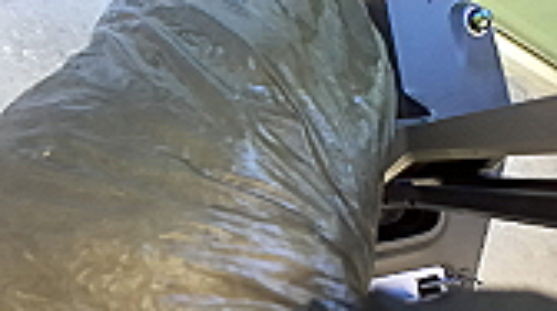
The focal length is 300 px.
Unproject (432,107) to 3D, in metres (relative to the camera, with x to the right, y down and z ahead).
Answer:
(0.266, -0.083, 0.519)

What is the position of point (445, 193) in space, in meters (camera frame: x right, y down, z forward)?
(0.138, 0.031, 0.247)

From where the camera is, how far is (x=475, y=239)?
49.3 centimetres

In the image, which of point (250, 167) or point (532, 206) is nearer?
point (250, 167)

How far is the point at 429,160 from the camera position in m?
0.26

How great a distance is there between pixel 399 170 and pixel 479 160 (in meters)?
0.06

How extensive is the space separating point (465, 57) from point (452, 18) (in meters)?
0.08

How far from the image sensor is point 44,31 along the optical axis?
0.64m

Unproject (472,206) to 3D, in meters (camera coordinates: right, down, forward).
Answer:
(0.144, 0.038, 0.222)

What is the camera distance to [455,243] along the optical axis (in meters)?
0.48

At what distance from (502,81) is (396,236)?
38.3 cm

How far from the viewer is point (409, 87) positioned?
0.52 m

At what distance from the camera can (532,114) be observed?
0.567ft

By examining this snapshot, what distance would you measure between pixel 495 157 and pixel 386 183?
4.25 inches

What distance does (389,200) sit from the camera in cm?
29.6

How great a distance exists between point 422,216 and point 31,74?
0.81 m

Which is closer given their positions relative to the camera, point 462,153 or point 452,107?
point 462,153

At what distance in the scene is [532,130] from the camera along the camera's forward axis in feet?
0.57

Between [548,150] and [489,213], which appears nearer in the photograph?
[548,150]

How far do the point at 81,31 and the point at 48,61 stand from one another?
9.5cm

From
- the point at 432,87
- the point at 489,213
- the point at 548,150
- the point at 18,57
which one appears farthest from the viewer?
the point at 18,57

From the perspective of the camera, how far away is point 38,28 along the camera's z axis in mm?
640

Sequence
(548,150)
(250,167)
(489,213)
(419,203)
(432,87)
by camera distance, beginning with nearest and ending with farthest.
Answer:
(250,167)
(548,150)
(489,213)
(419,203)
(432,87)
